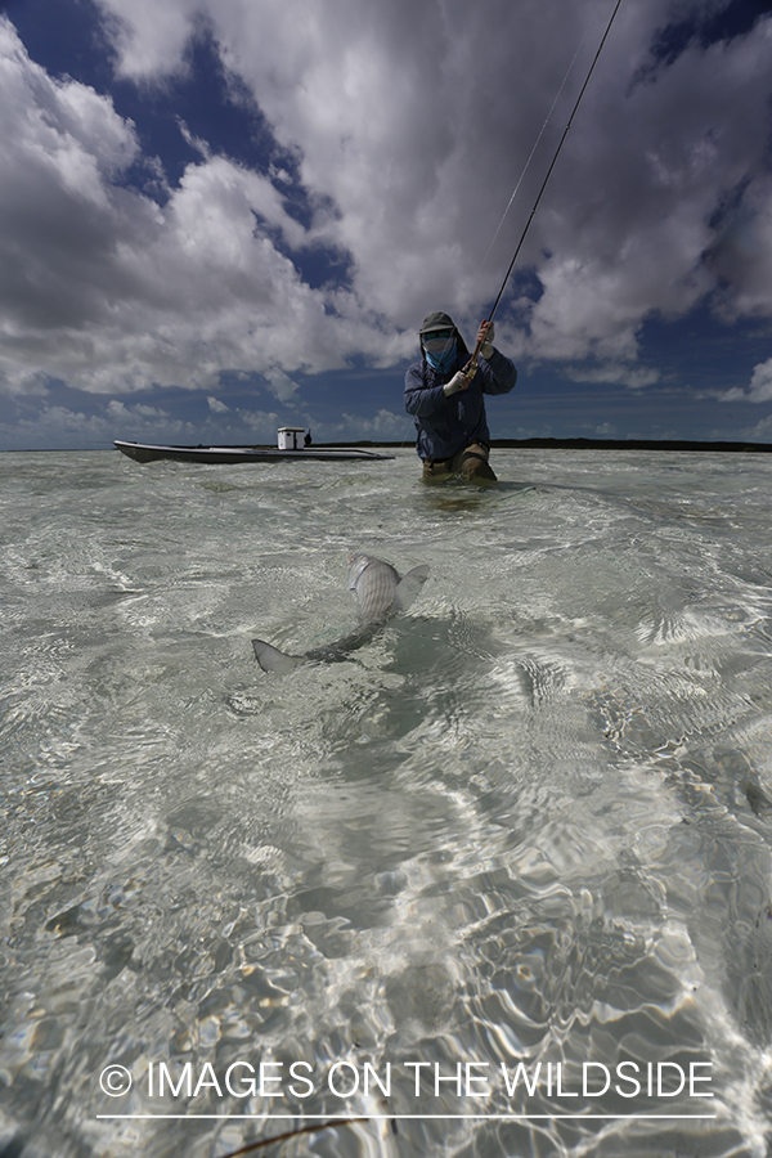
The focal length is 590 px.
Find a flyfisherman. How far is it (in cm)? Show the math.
Position in the image: (454, 400)
Edge pixels: (452, 319), (454, 474)
Apparent size = √((454 − 452)² + (474 − 319)²) = 155 px
Real size ≈ 125.0 cm
Distance from the camera = focal length × real size / apparent size = 590 × 125.0 / 155 = 475.8 cm
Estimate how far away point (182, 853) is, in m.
1.281
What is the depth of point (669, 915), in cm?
118.7
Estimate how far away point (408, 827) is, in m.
1.325
